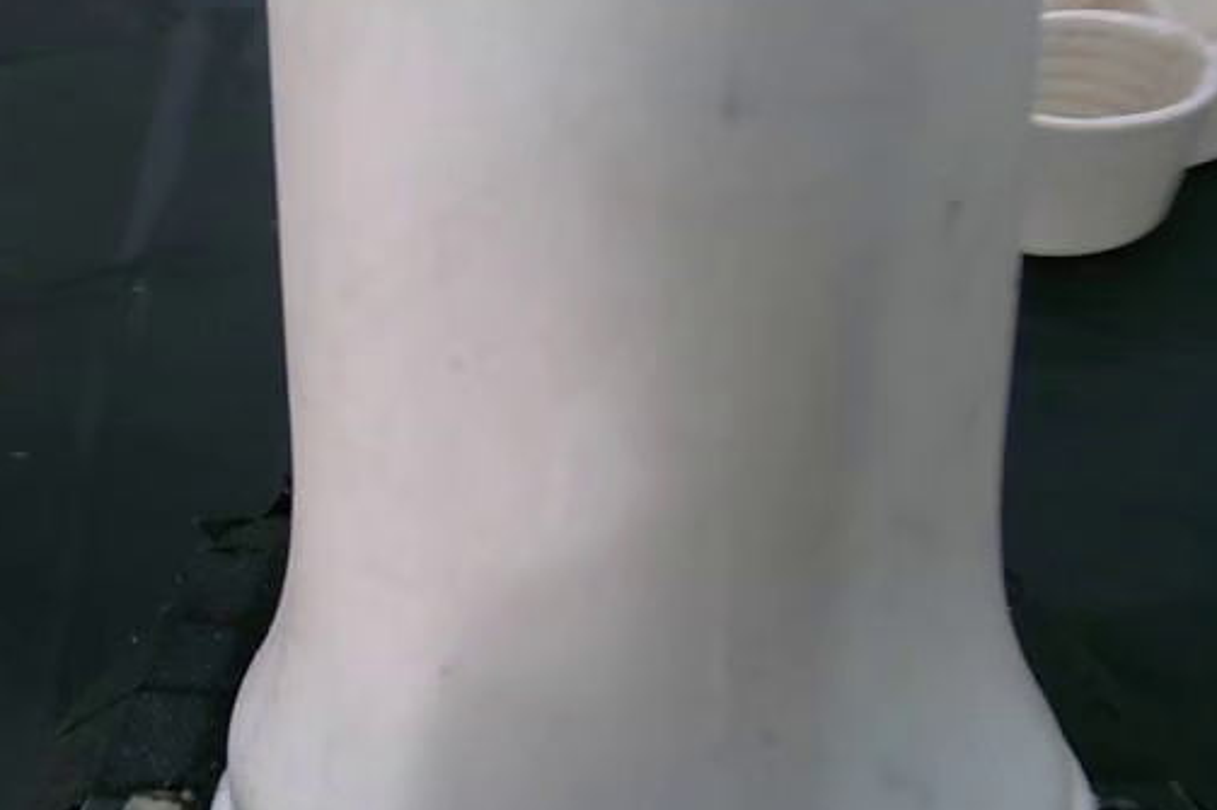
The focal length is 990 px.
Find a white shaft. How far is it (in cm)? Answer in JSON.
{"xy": [642, 709], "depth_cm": 5.3}
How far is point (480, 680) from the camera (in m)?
0.05
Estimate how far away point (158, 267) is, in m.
0.35
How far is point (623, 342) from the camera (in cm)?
5.2
